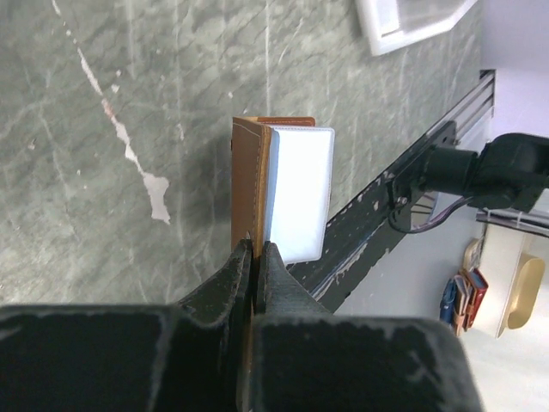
Give the depth of point (346, 68) relative to the camera. Tell me briefly.
The scene depth at point (346, 68) is 0.331 metres.
Is point (506, 70) in front of point (152, 156), as seen from the camera?
no
Which lies at the greater depth: point (377, 110) or the pale blue-grey inner pocket at (301, 193)? Use a full sentence.
Between point (377, 110) and the pale blue-grey inner pocket at (301, 193), the greater distance from the camera belongs to point (377, 110).
Less than 0.2 metres from the camera: is that where point (412, 36) is?
no
Would you say point (392, 224) is behind point (53, 36), depth-wise, from the camera's view?
yes
How far is the pale blue-grey inner pocket at (301, 193) from point (392, 224)? Use a full sentence.
In the real scene, the pale blue-grey inner pocket at (301, 193) and point (392, 224) are separated by 0.281 metres, point to point.
Please determine how far apart point (506, 70) and point (53, 36) are. Use a full sentence.
The real-world distance between point (506, 70) and point (53, 36) is approximately 0.710 metres.
